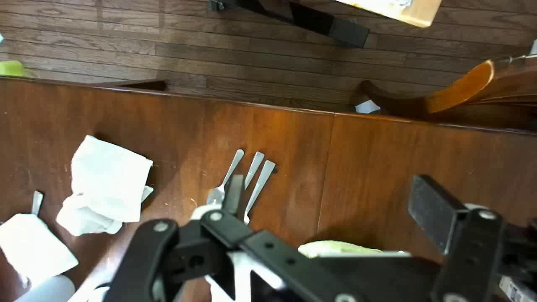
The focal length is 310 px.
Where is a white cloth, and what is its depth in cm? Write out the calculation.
Location: (40, 257)
Edge pixels: (7, 221), (56, 275)
Span in pixels = sqrt((56 - 7)^2 + (275 - 221)^2) = 73 px
Physical span ≈ 15.9 cm
Depth = focal length * physical span / span in pixels = 310 * 15.9 / 73 = 67.5 cm
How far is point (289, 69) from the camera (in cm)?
128.6
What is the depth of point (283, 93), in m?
1.317
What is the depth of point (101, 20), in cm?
133.1
